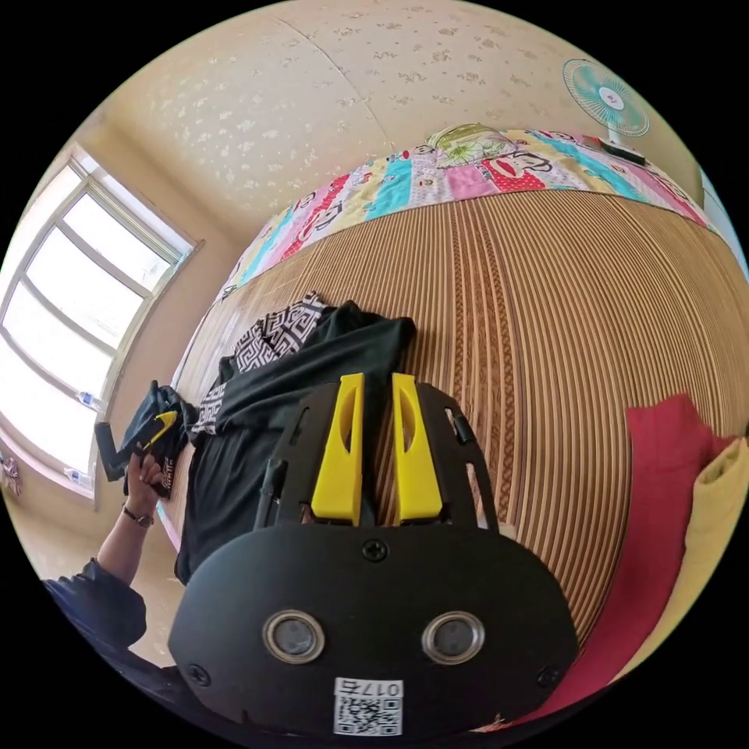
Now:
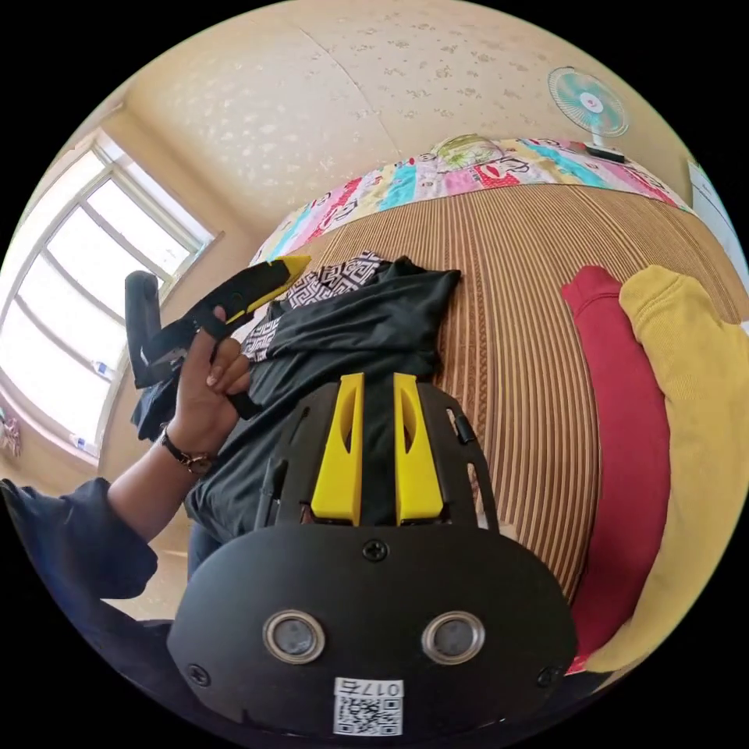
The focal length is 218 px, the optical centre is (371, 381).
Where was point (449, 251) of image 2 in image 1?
[463, 295]
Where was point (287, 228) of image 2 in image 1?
[267, 236]
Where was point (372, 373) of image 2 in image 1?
hidden
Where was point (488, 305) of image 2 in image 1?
[521, 414]
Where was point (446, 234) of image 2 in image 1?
[457, 262]
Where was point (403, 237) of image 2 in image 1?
[396, 263]
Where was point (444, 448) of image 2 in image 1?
on the gripper
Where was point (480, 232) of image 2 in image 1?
[507, 262]
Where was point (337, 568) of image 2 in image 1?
on the gripper
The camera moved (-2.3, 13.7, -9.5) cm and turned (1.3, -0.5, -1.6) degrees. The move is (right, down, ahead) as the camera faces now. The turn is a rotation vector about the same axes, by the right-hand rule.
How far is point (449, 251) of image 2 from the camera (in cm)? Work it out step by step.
Same point in image 1: (463, 295)
Lens distortion: too large to triangulate
Depth ≈ 34.0 cm
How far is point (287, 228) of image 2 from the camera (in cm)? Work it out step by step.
Same point in image 1: (267, 236)
Lens distortion: too large to triangulate
Depth ≈ 104.0 cm
